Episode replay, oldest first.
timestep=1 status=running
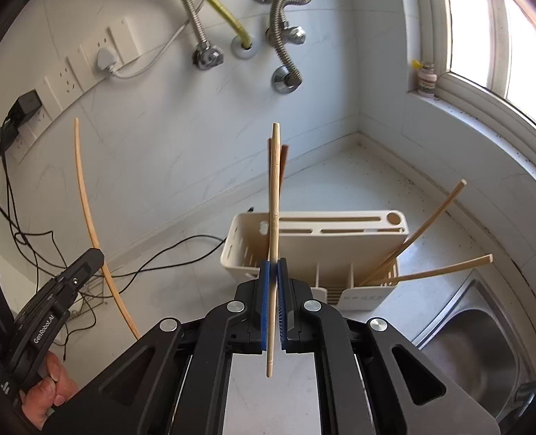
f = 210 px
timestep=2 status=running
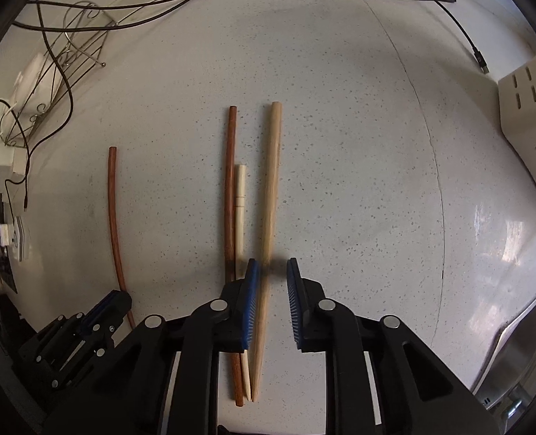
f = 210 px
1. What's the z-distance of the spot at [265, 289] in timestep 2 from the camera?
5.2 inches
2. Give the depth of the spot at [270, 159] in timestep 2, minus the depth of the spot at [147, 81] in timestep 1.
-5.6 inches
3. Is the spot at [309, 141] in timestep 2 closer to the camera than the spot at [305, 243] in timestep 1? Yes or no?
yes
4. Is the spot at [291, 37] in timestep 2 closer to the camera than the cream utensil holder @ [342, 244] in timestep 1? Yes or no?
yes
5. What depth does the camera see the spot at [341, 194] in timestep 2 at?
4.8 inches
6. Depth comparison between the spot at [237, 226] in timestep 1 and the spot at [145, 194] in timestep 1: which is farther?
the spot at [145, 194] in timestep 1
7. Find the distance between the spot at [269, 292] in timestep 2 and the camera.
5.3 inches
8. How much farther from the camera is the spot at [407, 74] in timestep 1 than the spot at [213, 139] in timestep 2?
6.6 inches
